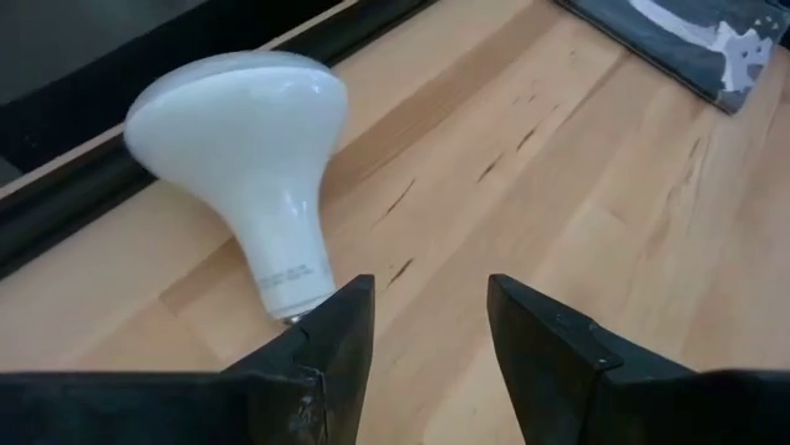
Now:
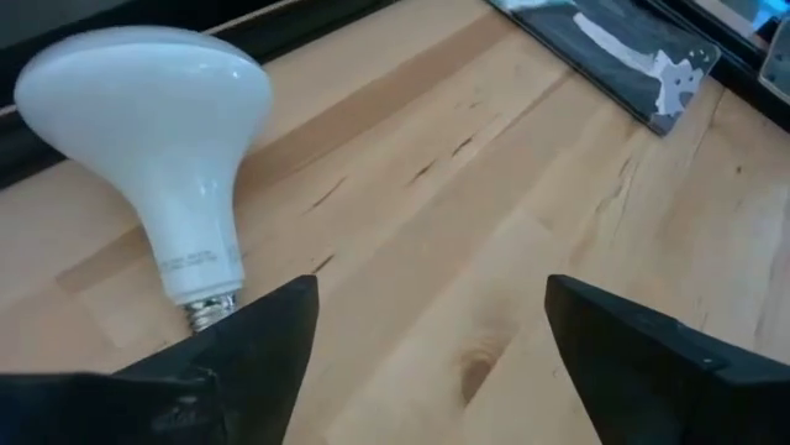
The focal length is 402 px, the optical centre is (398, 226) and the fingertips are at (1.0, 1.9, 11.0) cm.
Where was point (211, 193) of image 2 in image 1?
[301, 210]
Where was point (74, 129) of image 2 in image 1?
[178, 159]
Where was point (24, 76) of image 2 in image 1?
[132, 115]
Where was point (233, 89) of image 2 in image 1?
[315, 105]
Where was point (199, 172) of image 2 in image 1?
[289, 189]
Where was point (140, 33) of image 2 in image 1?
[230, 61]
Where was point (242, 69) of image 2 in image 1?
[323, 83]
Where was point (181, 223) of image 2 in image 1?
[275, 240]
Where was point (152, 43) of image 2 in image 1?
[241, 70]
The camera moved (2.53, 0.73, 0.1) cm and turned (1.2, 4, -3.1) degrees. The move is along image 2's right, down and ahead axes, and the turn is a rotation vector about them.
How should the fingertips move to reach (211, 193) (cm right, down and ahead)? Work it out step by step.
Same point in image 1: (301, 210)
Lens distortion: small
With the camera's turn undone = (301, 210) rotated by (-1.2, -4, 3.1) degrees = (272, 212)
Parallax in x = 272 - 211 = 61 px
Pixels from centre = 272 - 398 = -126 px
Depth = (focal length * move right - pixels from centre * move ahead) / parallax = (402 * 2.53 - (-126) * 0.1) / 61 = (1017.06 - (-12.6)) / 61 = 1029.66 / 61 = 16.9 cm
Right of the camera = (x - centre x) * depth / focal length = (211 - 398) * 16.9 / 402 = -7.9 cm
Down from the camera = (y - centre y) * depth / focal length = (193 - 226) * 16.9 / 402 = -1.4 cm
Offset = (right, down, depth) - fingertips = (-7.9, -1.4, 16.9) - (1.0, 1.9, 11.0) = (-8.9, -3.3, 5.9) cm
Between the fingers? no
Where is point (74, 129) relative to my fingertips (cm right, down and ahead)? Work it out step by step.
Same point in image 1: (178, 159)
Lens distortion: small
With the camera's turn undone = (178, 159) rotated by (-1.2, -4, 3.1) degrees = (145, 152)
Parallax in x = 145 - 74 = 71 px
Pixels from centre = 145 - 398 = -253 px
Depth = (focal length * move right - pixels from centre * move ahead) / parallax = (402 * 2.53 - (-253) * 0.1) / 71 = (1017.06 - (-25.3)) / 71 = 1042.36 / 71 = 14.7 cm
Right of the camera: about -12.0 cm
Down from the camera: about -3.6 cm
Offset = (right, down, depth) - fingertips = (-12.0, -3.6, 14.7) - (1.0, 1.9, 11.0) = (-13.0, -5.5, 3.7) cm
Between the fingers? no
